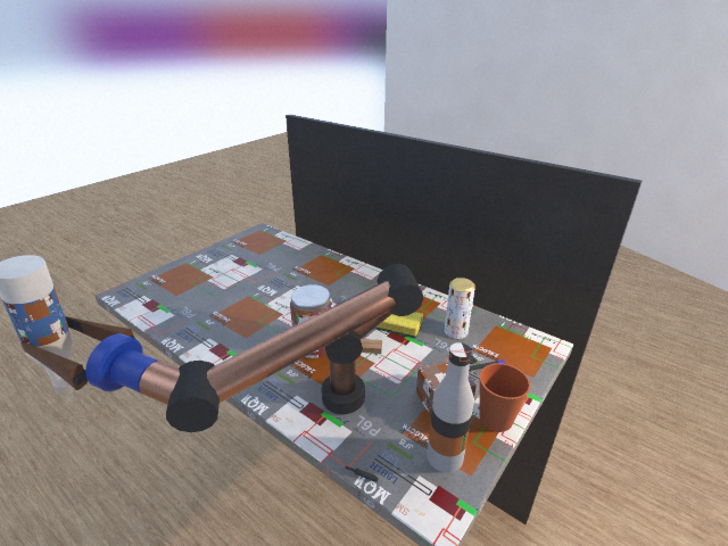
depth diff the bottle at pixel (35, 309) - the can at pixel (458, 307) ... -34.2 centimeters
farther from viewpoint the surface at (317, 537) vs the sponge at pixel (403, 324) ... the surface at (317, 537)
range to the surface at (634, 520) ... 158.0 centimeters
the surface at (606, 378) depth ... 217.8 centimeters
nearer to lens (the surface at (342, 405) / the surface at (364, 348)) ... the surface at (342, 405)
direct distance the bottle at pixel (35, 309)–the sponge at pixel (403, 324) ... 66.5 centimeters
